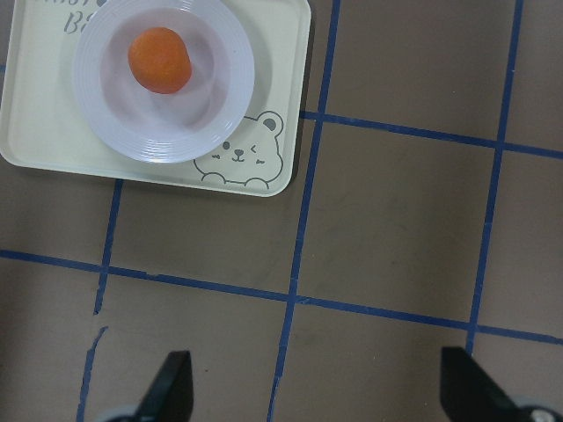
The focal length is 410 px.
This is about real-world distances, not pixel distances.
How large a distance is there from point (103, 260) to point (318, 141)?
316 millimetres

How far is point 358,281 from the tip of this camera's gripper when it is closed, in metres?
0.380

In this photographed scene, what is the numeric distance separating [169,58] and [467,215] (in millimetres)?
414

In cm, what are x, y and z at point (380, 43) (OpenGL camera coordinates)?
(12.6, 21.7, -53.0)

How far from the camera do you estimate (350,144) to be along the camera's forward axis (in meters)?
0.530

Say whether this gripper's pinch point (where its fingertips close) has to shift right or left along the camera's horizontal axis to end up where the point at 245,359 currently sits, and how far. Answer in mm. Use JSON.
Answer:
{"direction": "left", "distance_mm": 60}

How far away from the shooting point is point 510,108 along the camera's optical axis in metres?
0.529

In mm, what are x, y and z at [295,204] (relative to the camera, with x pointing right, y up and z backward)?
(15, 9, -529)

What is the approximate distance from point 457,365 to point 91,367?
1.684 ft

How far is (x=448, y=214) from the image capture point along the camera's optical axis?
1.735 ft

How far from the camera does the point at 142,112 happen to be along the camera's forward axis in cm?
52.8

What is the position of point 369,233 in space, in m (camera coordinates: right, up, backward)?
(0.112, -0.029, -0.529)

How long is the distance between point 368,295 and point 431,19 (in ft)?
1.206

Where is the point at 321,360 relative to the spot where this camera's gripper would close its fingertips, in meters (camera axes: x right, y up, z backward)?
(0.037, -0.135, -0.368)

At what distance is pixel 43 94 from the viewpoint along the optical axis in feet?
1.734

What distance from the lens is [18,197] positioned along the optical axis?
1.733 feet

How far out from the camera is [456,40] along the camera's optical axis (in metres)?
0.529

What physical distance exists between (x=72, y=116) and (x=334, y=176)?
34.8 centimetres

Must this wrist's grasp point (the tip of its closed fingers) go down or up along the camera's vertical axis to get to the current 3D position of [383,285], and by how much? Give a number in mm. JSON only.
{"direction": "down", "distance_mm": 38}

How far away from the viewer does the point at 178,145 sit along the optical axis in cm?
52.7

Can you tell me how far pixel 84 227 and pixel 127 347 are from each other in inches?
6.45

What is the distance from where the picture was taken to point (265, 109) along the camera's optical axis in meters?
0.528
